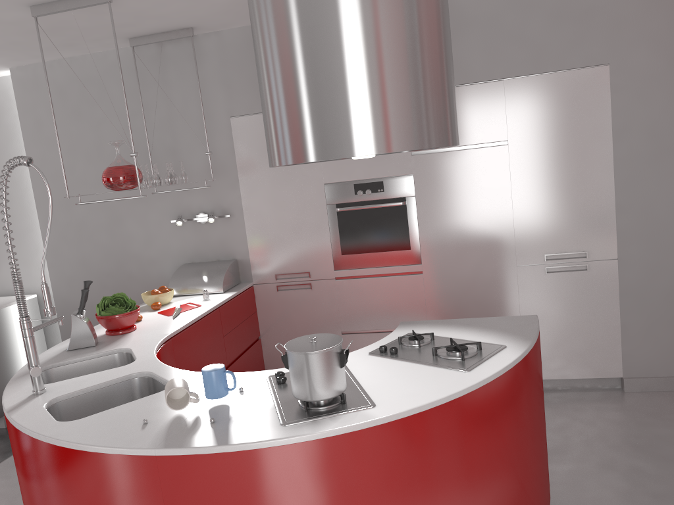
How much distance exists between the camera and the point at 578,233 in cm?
363

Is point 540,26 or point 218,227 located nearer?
point 540,26

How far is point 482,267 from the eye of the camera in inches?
149

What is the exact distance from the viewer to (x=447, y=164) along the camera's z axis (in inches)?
147

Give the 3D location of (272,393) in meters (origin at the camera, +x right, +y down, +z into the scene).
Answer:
(-0.22, 0.49, 2.01)

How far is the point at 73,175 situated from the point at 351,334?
2.35m

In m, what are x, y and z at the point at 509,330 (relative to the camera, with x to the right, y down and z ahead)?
(0.71, 0.32, 2.41)

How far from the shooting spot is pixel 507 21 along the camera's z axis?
3507mm

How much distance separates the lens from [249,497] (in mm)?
1695

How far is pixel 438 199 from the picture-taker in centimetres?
377

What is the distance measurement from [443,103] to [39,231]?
13.1ft

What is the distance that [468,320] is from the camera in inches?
103

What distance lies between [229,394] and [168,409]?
0.69ft

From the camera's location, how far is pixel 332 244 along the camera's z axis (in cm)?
398

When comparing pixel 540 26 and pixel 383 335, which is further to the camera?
pixel 383 335

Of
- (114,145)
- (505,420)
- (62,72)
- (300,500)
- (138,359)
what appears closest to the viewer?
(300,500)

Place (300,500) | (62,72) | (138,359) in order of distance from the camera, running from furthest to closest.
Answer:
(62,72), (138,359), (300,500)

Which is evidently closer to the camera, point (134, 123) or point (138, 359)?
point (138, 359)

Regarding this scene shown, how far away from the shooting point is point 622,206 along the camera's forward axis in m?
3.55

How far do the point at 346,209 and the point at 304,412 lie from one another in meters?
2.20

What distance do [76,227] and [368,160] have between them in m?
2.27

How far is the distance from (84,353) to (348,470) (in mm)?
1660

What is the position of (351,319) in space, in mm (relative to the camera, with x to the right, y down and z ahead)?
(102, 462, 4034)
